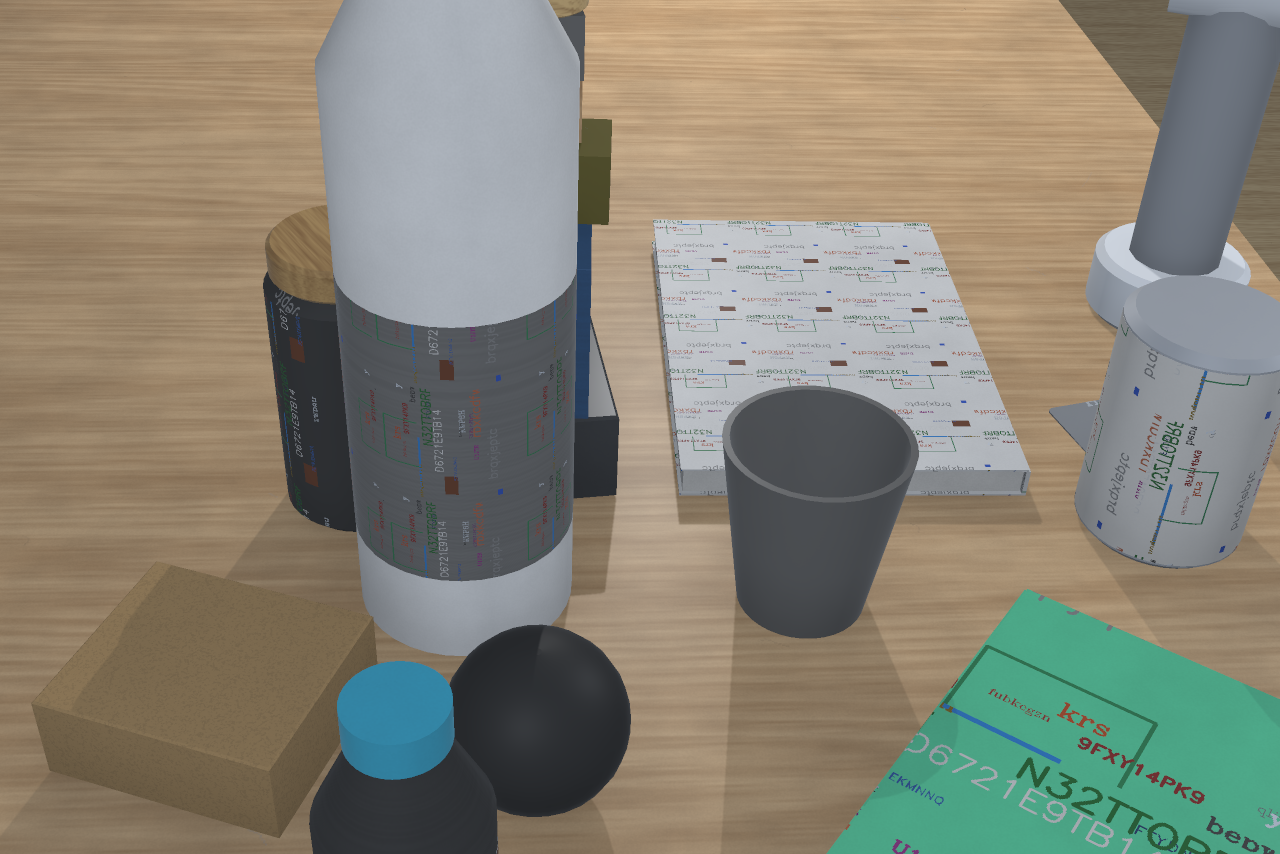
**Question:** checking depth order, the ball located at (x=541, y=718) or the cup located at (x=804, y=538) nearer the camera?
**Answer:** ball

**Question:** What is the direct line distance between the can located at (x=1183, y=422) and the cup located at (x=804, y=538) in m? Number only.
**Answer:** 0.17

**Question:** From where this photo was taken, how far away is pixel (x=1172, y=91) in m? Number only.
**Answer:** 0.78

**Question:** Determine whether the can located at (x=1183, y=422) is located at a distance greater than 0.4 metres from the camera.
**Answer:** Yes

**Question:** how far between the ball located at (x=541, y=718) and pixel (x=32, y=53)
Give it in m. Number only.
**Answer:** 0.78

